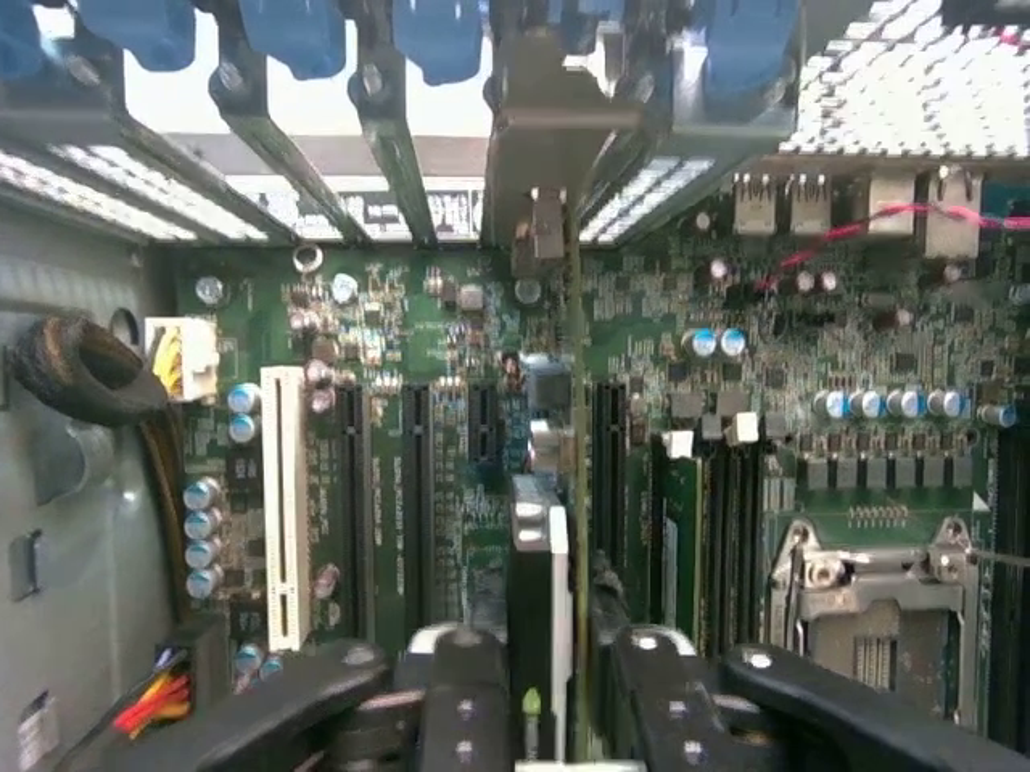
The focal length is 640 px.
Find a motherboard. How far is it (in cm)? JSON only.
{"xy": [799, 409], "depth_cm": 21.3}
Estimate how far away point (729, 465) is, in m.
0.205
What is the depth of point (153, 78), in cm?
9.1
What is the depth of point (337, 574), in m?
0.204
